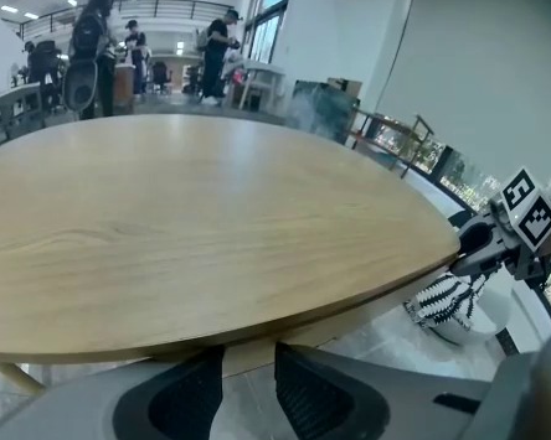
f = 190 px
[request] Tell me the distance from the viewpoint to the spot at pixel (359, 255). Measure in cm. No need to be exact. Write numbers in words.
[reply] Twelve centimetres
[request] What distance separates the spot at pixel (341, 352) from the camera? Measure in cm. No need to be exact. Write numbers in words.
[reply] Forty-eight centimetres
[request] The spot at pixel (268, 107): less than 100 centimetres from camera? True or false?
[reply] False
